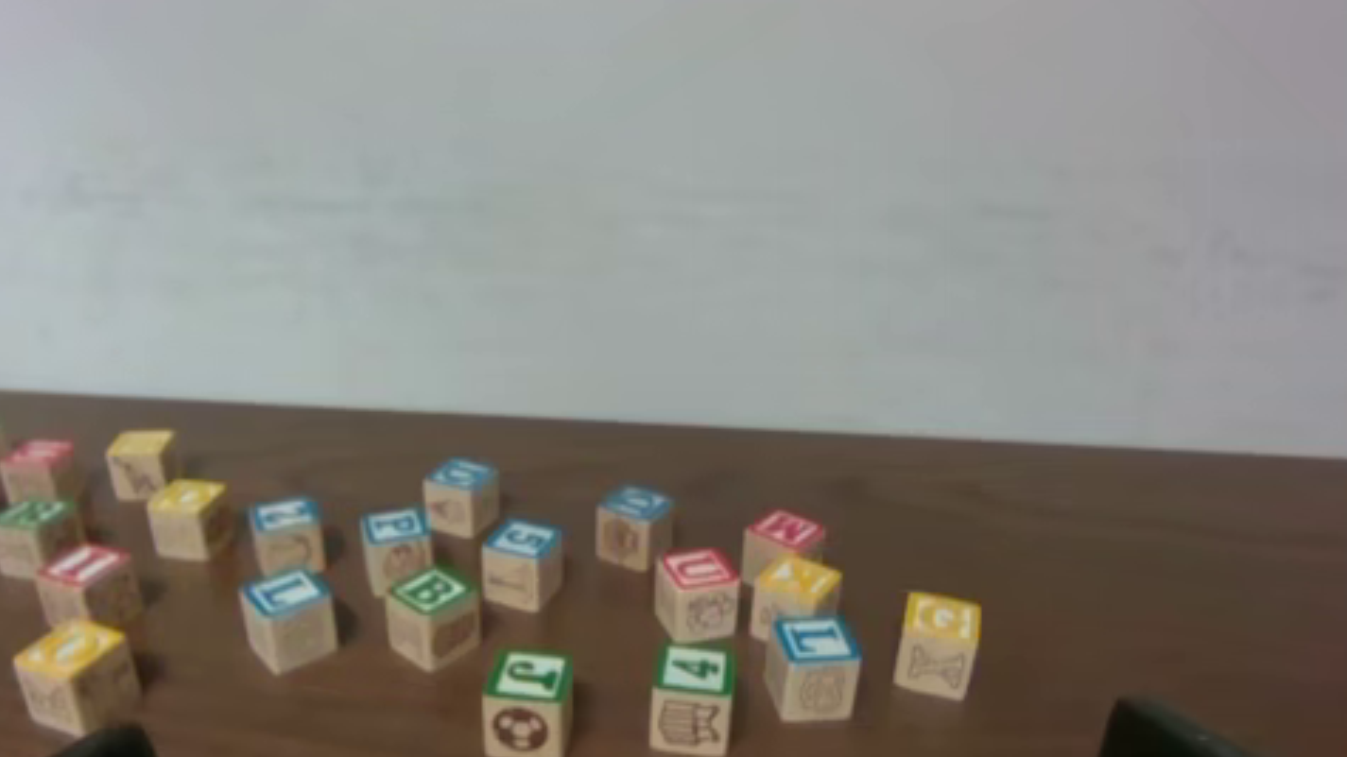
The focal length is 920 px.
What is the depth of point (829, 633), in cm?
37.9
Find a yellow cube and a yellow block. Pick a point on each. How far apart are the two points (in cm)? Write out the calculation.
Yellow cube: pixel (72, 667), depth ≈ 35.0 cm
Yellow block: pixel (942, 619), depth ≈ 38.9 cm
Offset across the image ≈ 34.8 cm
Depth offset = 38.9 − 35.0 = 3.9 cm
Straight-line distance = √(offset across the image² + depth offset²) = √(34.8² + 3.9²) = 35.0 cm
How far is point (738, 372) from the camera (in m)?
0.618
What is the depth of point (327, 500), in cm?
53.3
